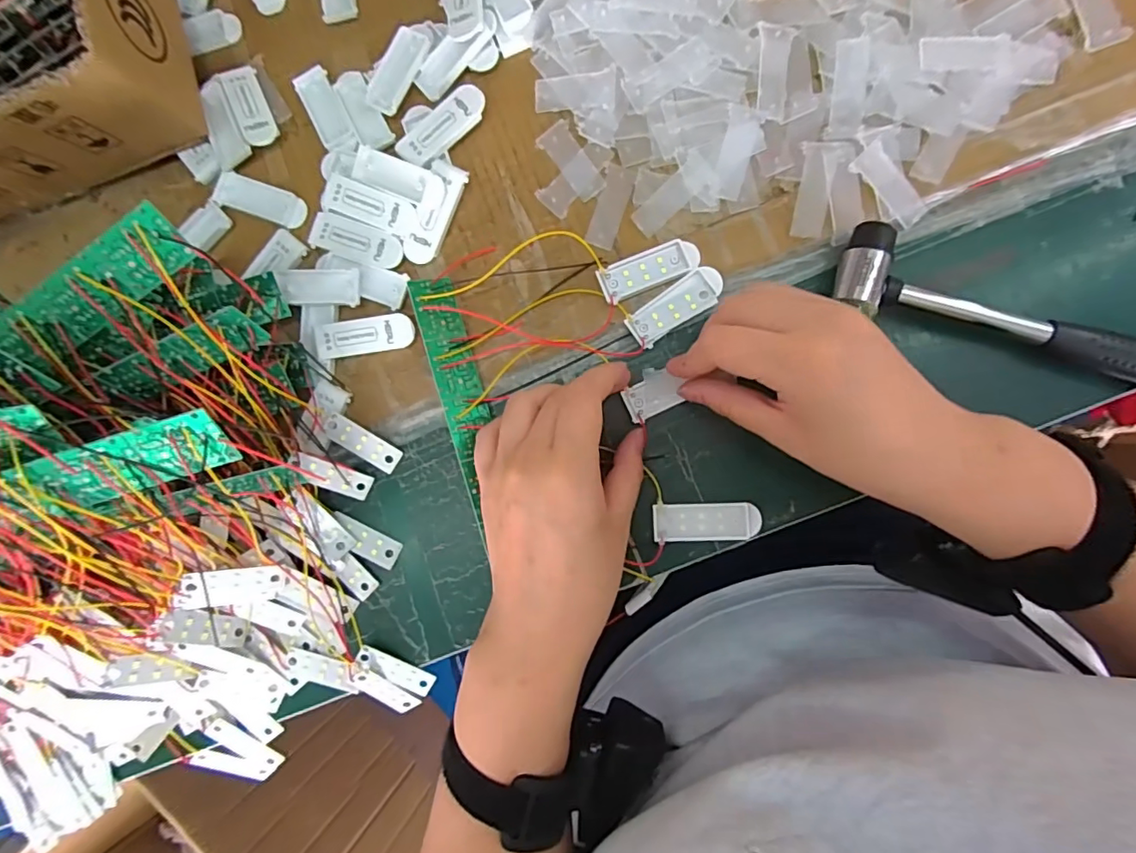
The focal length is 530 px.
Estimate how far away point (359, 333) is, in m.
0.30
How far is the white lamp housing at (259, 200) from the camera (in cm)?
31.7
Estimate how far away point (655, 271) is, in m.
0.29
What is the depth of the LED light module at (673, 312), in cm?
29.6
